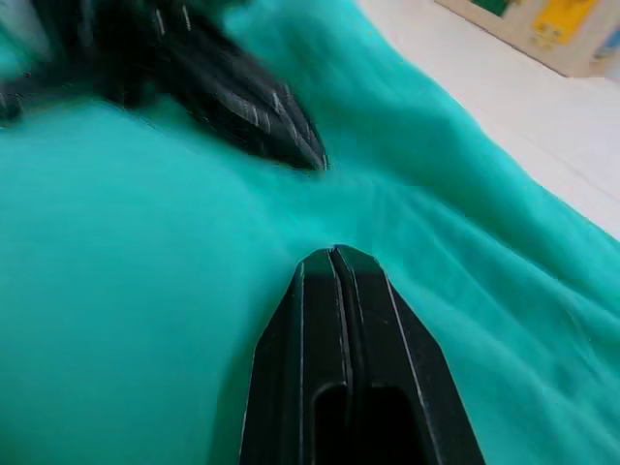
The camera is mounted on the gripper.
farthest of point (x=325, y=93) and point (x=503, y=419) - Point (x=325, y=93).
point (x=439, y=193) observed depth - 12.1 cm.
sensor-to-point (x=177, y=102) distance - 13.3 cm.
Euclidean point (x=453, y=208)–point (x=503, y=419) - 6.1 cm.
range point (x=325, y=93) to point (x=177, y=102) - 5.2 cm.
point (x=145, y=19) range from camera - 12.8 cm.
